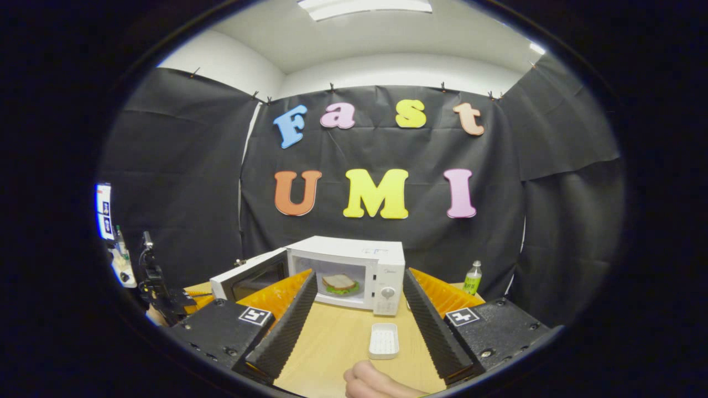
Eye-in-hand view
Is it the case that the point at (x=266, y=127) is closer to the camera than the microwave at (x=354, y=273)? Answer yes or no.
no
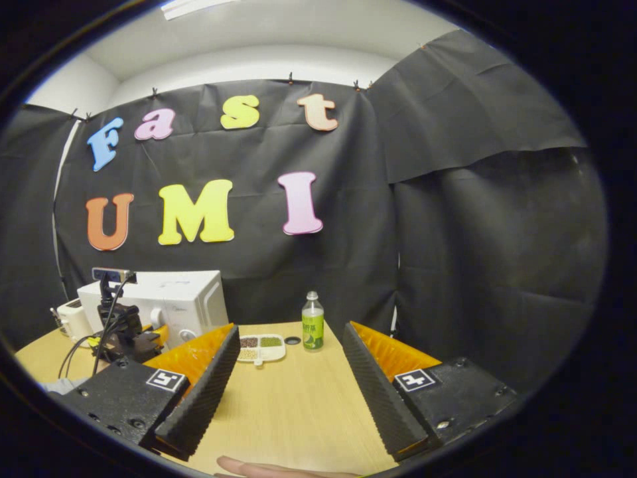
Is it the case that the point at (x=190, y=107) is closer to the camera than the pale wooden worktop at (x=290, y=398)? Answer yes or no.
no
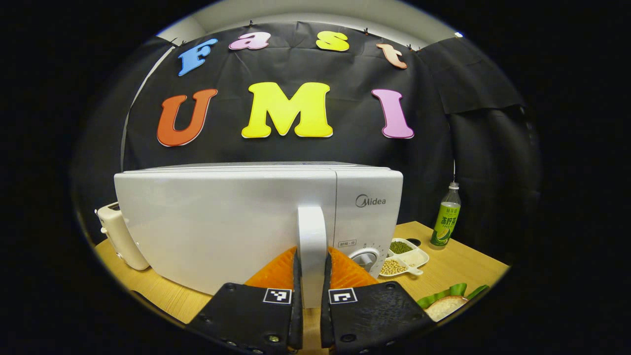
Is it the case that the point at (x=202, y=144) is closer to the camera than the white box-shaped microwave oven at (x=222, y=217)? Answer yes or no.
no
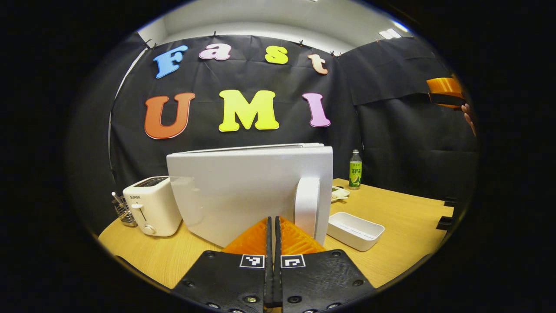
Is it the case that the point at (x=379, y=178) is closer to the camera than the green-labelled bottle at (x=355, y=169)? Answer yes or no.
no
